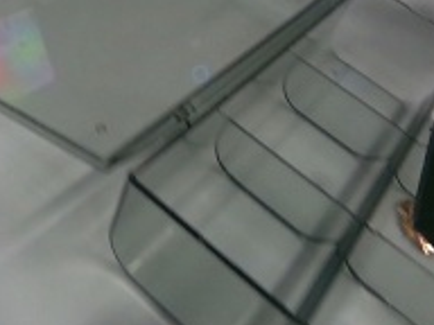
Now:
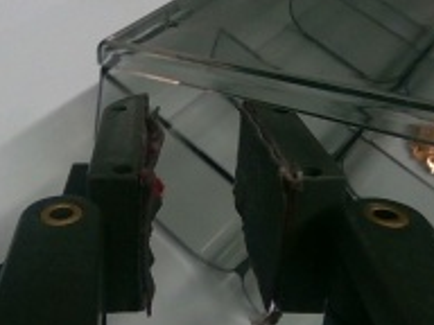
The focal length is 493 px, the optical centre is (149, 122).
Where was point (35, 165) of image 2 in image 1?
[45, 258]
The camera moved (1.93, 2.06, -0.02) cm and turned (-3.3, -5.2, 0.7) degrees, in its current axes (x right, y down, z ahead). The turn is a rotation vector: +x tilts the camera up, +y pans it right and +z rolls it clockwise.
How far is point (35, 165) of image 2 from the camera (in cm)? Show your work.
Match in image 1: (45, 258)
Lens distortion: small
Corrected for the turn = (45, 258) rotated by (3.3, 5.2, -0.7) degrees = (94, 227)
Shift in y = 227 - 165 = 62 px
Pixels from centre = 227 - 122 = 105 px
Depth = (focal length * move down - pixels from centre * move ahead) / shift = (493 * 2.06 - 105 * (-0.02)) / 62 = (1015.58 - (-2.1)) / 62 = 1017.68 / 62 = 16.4 cm
